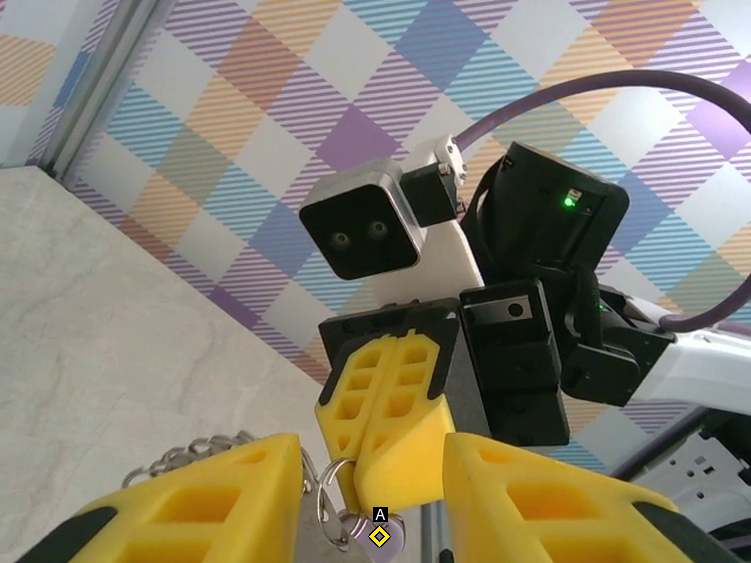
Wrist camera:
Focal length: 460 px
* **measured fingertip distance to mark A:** 6.9 centimeters
